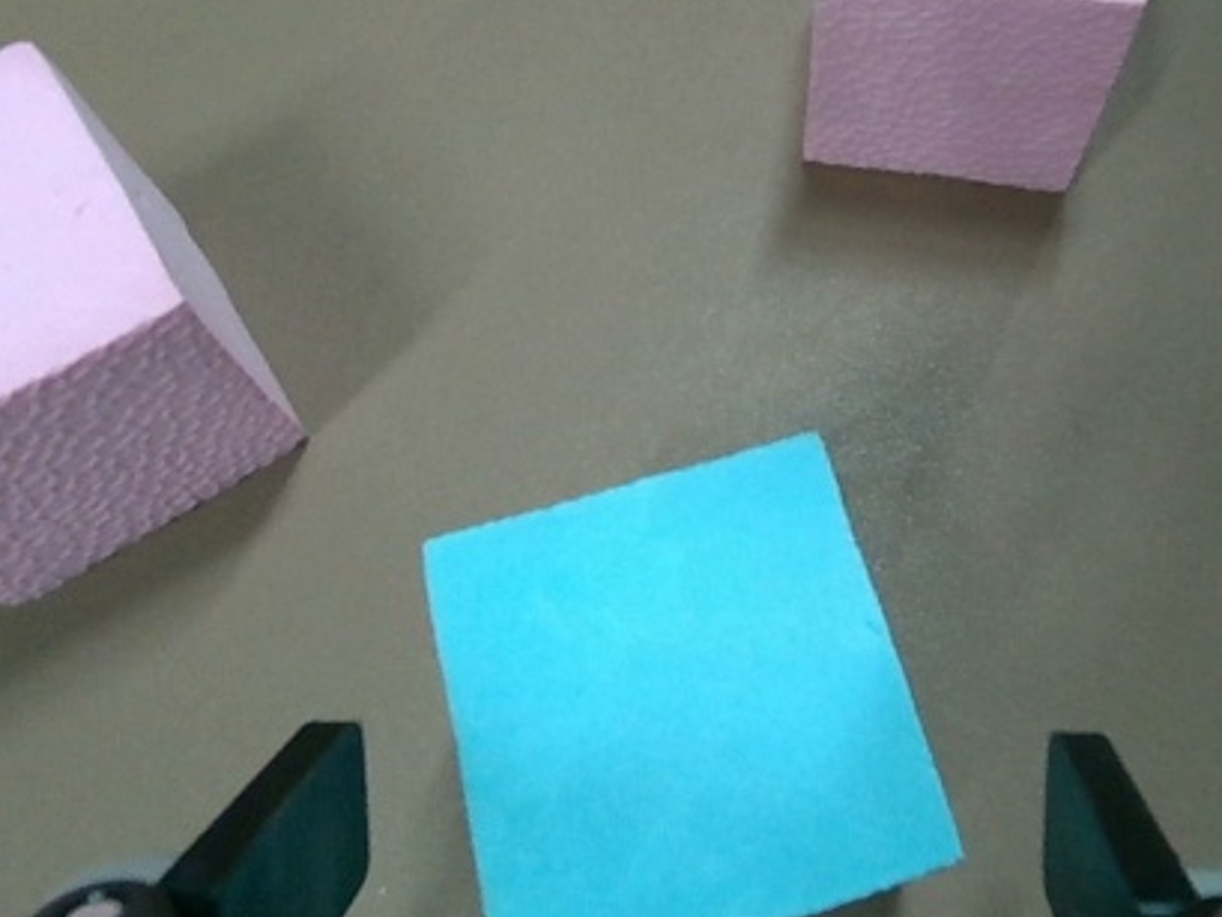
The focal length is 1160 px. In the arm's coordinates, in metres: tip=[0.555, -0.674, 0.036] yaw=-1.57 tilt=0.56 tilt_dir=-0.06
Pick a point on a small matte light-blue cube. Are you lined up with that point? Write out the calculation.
Small matte light-blue cube: at (688, 718)
Where the gripper would land: (707, 791)
Error right in the image ≈ -0.002 m
Error up in the image ≈ 0.007 m
Image right, in the arm's axes = (cos(yaw), sin(yaw)) = (cos(-1.57), sin(-1.57)) = (0.001, -1.000)
Image up, in the arm's axes = (-sin(yaw), cos(yaw)) = (1.000, 0.001)
Move = error right * image right + error up * image up = -0.002 * (0.001, -1.000) + 0.007 * (1.000, 0.001) = (0.007, 0.002) m
New position = tip + move = (0.555, -0.674) + (0.007, 0.002) = (0.562, -0.672) m
Distance to move = sqrt(0.007^2 + 0.002^2) = 0.007 m
Lined up (within 0.02 m)? 0.007 < 0.02, so yes
